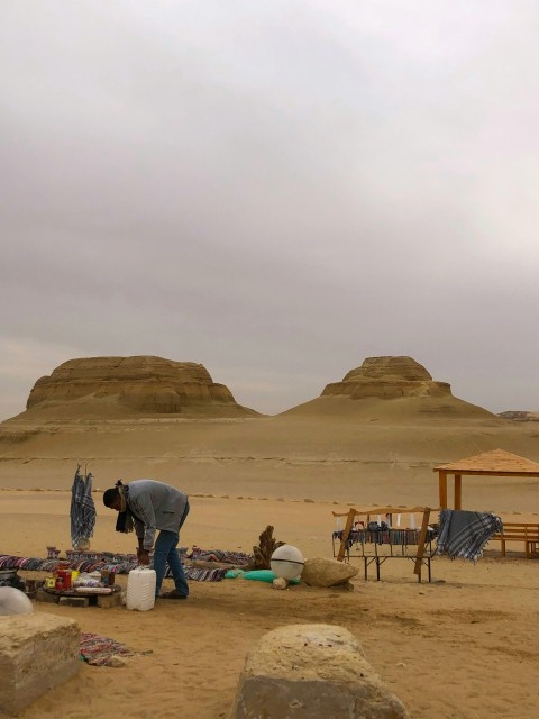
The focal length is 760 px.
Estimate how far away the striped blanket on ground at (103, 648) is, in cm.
582.8
